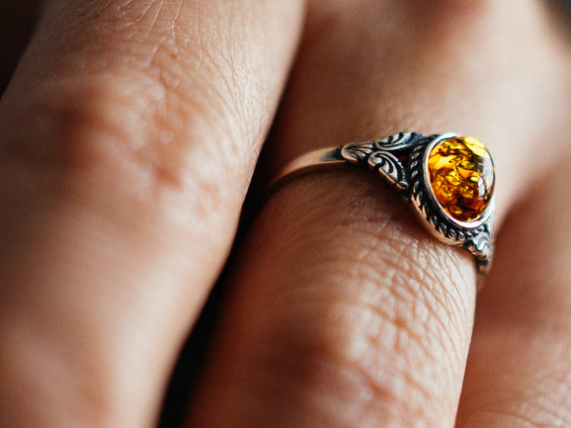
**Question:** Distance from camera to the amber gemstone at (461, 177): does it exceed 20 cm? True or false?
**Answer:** false

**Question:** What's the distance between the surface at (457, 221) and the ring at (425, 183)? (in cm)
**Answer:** Roughly 0.6 cm.

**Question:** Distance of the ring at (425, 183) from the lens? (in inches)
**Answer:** About 3.9 in.

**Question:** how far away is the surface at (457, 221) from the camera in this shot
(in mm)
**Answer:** It's roughly 102 mm from the lens.

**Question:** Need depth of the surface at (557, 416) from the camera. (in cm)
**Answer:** The surface at (557, 416) sits about 11.0 cm away.

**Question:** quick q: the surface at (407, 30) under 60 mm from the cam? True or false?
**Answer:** false

